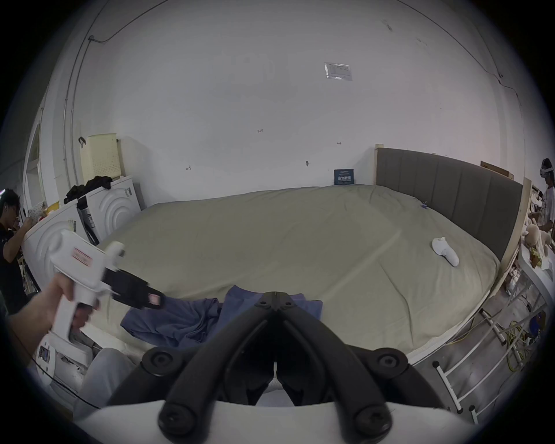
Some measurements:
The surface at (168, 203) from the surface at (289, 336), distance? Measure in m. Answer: 1.484
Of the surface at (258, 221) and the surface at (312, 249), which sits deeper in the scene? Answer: surface at (258, 221)
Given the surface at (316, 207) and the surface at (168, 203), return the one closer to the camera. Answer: surface at (316, 207)
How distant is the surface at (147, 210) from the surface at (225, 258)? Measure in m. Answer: 1.087
